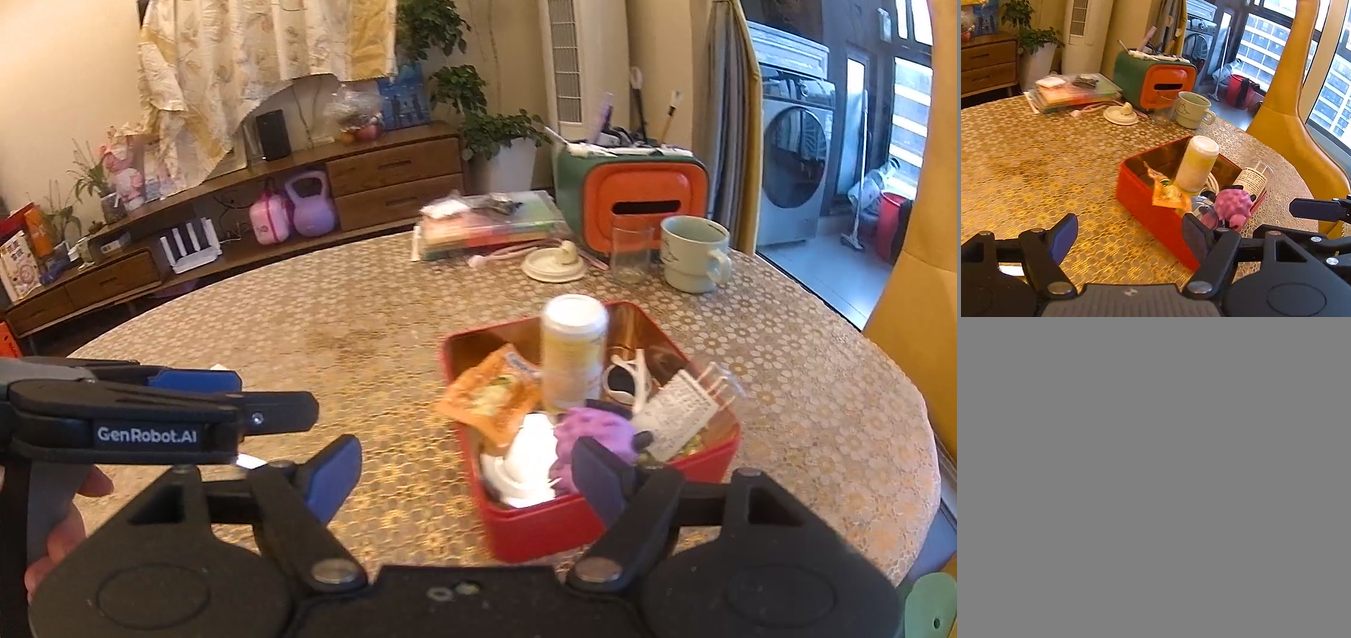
Operator: What's farther from the viewpoint: the pink spiky toy at (1233, 204) or the lid at (1120, 114)?
Robot: lid
Operator: What's farther from the viewpoint: the spot at pixel (1045, 41) or the green-and-orange case at (1155, 81)?
Robot: spot at pixel (1045, 41)
Operator: What's farther from the viewpoint: the red tin box at (1149, 203) or the mug at (1193, 110)?
Robot: mug
Operator: What's farther from the viewpoint: the spot at pixel (1286, 237) or the white-and-yellow bottle at (1196, 164)?
Robot: white-and-yellow bottle at (1196, 164)
Operator: What's farther from the viewpoint: the spot at pixel (1083, 104) or the orange snack packet at (1169, 193)?
Robot: spot at pixel (1083, 104)
